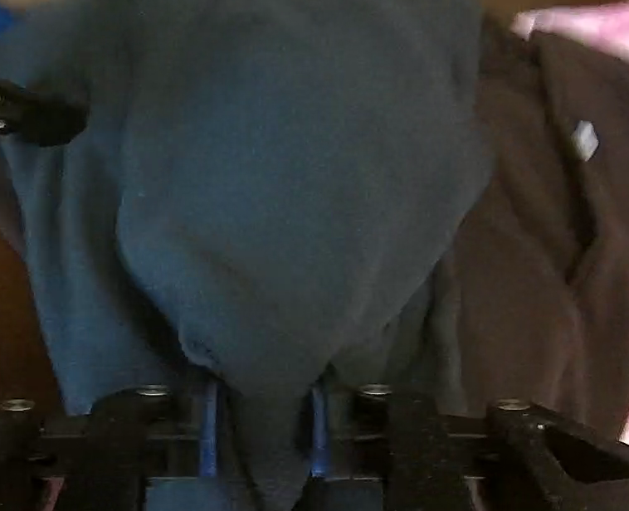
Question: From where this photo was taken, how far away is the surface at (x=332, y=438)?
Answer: It's about 9.6 centimeters away.

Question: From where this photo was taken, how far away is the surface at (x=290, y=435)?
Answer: It's about 11.3 centimeters away.

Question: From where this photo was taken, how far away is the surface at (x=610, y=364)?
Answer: It's about 23.7 centimeters away.

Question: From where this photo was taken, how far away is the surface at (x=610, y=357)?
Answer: It's about 23.8 centimeters away.

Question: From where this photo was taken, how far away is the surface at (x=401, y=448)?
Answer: It's about 8.0 centimeters away.

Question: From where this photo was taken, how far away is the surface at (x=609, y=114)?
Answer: It's about 27.0 centimeters away.

